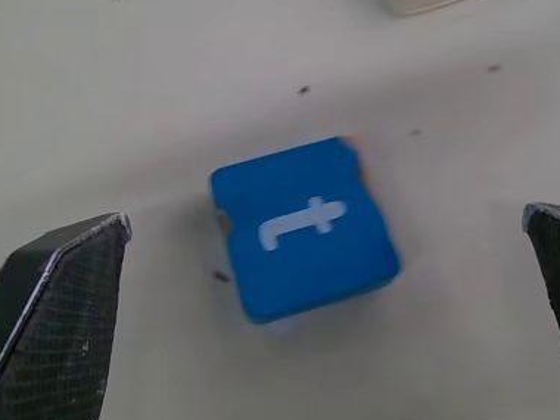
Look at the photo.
The camera sees the spot at 367,108 at a depth of 129 millimetres.
As the crow flies, the spot at 453,53 to the spot at 385,271 is 60 millimetres.
The spot at 298,330 is at a depth of 111 millimetres.
From where the picture was taken, the spot at 453,53 is about 134 millimetres away.
The camera depth at the spot at 207,149 is 125 millimetres.
A string stretched from the spot at 75,301 to the spot at 298,330 would measure 47 millimetres.
The camera is separated from the spot at 61,378 by 71 millimetres.
